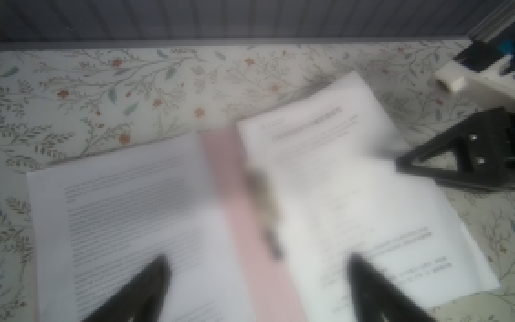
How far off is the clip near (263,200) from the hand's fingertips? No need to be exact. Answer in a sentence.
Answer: The gap between the jaw tips and the clip near (263,200) is about 17 cm.
